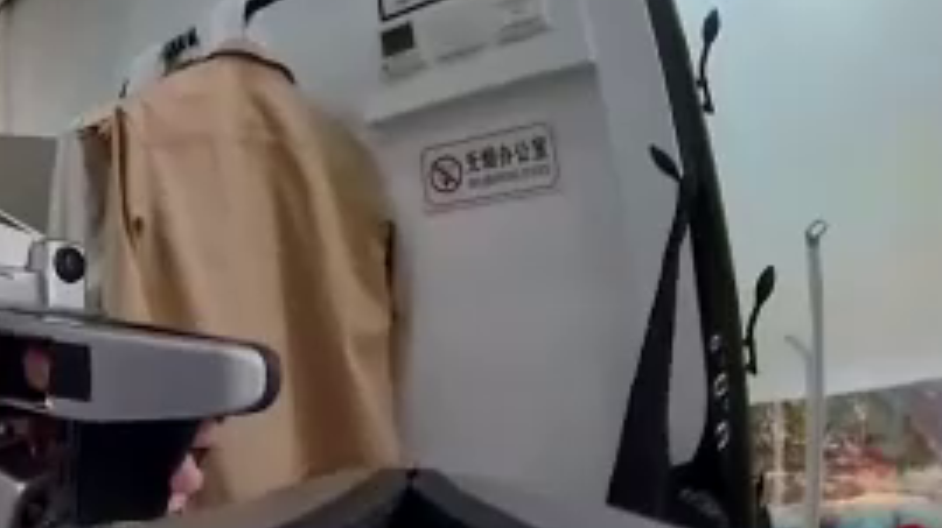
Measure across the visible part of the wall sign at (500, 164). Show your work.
True size ≈ 24.6 cm
Endpoints: (421, 177), (555, 155)
Size in pixels = √((555 - 421)² + (177 - 155)²) = 136 px
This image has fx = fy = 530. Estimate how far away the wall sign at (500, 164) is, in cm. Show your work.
Depth = focal length × true size / size in pixels = 530 × 24.6 / 136 = 95.9 cm
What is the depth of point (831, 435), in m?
1.027
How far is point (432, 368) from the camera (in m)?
0.960
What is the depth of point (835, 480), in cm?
102.4
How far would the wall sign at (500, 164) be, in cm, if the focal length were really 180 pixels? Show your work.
Depth = focal length × true size / size in pixels = 180 × 24.6 / 136 = 32.6 cm
